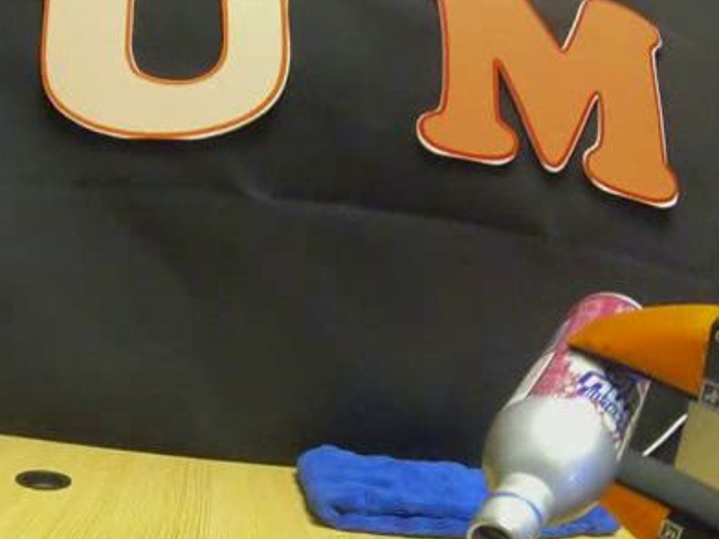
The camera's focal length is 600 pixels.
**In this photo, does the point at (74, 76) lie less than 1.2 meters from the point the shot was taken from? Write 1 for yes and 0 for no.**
1

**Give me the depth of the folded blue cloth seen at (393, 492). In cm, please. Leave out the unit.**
54.2

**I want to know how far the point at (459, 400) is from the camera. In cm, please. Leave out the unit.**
68.1

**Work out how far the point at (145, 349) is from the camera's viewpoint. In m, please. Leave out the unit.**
0.597

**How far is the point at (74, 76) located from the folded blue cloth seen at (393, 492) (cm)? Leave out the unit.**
59.5

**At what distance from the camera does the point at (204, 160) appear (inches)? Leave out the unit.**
23.9

